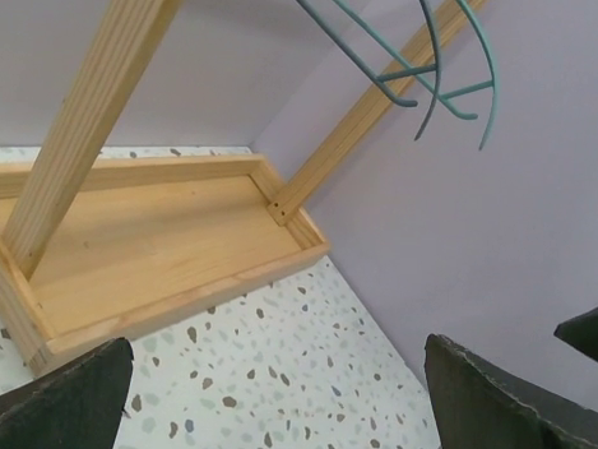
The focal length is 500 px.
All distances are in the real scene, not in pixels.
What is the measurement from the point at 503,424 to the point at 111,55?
1.267ft

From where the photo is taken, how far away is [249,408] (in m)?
0.638

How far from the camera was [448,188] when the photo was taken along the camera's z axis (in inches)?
34.63

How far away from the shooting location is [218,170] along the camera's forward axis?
904 millimetres

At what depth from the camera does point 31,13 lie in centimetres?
54.1

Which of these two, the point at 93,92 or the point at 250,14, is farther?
the point at 250,14

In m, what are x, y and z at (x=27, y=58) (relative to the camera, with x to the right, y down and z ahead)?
(-0.310, -0.189, 0.580)

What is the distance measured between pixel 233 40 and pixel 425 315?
587 millimetres

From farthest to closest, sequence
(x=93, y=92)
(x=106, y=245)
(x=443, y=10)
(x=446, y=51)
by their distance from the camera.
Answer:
(x=446, y=51)
(x=443, y=10)
(x=106, y=245)
(x=93, y=92)

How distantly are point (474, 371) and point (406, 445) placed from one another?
0.779 metres

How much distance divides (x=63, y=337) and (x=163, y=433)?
15.7 centimetres

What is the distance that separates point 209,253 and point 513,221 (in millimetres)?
503

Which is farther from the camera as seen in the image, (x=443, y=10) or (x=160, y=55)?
(x=443, y=10)

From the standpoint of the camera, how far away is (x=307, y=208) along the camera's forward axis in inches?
41.08

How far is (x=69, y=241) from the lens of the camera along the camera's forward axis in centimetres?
61.9

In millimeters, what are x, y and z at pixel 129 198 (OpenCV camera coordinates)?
(-249, -37, 738)

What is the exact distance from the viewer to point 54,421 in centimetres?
9.8

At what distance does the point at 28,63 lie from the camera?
0.588 metres

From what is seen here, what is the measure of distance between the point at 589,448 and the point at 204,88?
832mm

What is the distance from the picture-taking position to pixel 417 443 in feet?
2.693

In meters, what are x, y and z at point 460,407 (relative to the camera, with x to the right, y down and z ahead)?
(0.038, 0.042, 0.111)

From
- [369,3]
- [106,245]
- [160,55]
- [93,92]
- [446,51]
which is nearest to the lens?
[93,92]

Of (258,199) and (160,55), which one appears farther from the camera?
(258,199)
